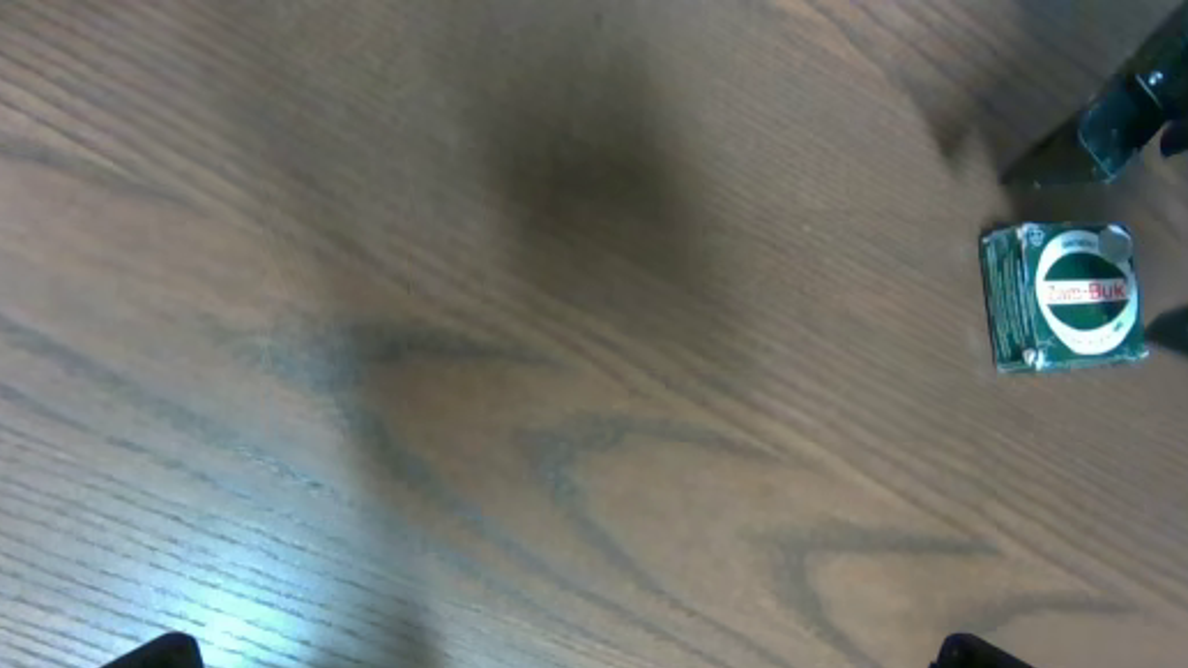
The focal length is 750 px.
Please report the distance between the lens and the small green packet at [1064, 302].

0.327 metres

how wide is the small green packet at [1064, 302], more than 0.1 metres?

no

